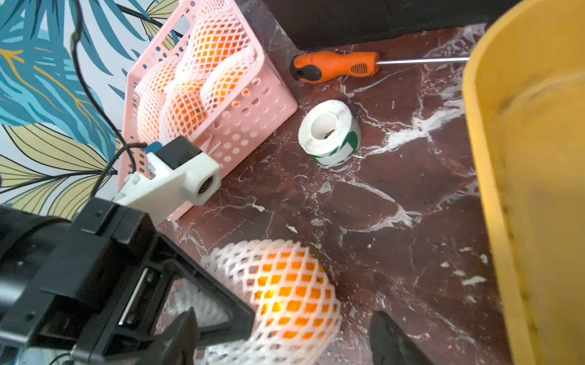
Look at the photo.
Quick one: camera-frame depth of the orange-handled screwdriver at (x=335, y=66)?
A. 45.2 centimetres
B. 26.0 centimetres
B.
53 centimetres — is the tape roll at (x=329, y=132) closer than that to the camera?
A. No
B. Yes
B.
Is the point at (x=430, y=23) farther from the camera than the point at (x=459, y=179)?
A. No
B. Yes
B.
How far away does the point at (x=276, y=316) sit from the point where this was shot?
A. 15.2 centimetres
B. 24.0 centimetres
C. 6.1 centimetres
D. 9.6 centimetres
A.
